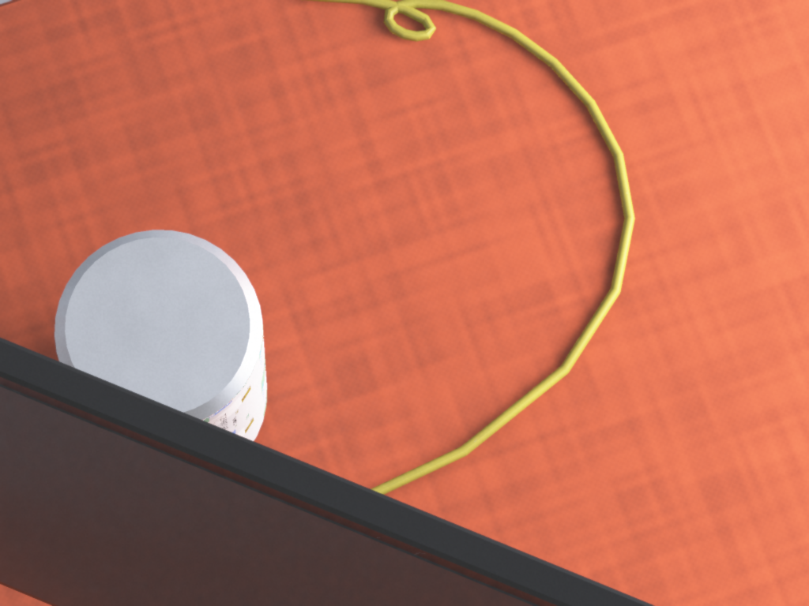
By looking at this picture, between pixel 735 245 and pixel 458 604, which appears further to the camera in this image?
pixel 735 245

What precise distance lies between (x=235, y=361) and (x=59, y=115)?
18.6cm

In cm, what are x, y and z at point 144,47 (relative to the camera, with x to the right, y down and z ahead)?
(-10.6, -10.4, 116.9)

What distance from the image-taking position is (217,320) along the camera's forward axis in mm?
1026

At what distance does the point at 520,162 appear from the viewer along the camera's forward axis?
1161 mm

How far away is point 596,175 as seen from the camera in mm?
1160

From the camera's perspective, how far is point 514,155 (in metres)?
1.16

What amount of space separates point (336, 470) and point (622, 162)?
170mm

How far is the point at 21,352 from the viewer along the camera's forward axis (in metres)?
0.62

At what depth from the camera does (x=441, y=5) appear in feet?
3.85

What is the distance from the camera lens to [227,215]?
1.15 meters

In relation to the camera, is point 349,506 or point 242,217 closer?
point 349,506

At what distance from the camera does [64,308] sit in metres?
1.03

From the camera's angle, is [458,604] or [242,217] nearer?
[458,604]

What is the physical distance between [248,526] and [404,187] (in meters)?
0.50

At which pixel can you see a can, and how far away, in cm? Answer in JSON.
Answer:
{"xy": [169, 327], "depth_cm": 102.5}

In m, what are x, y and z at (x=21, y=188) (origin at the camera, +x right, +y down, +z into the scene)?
(-0.153, -0.046, 1.151)

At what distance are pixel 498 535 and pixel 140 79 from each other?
235 mm
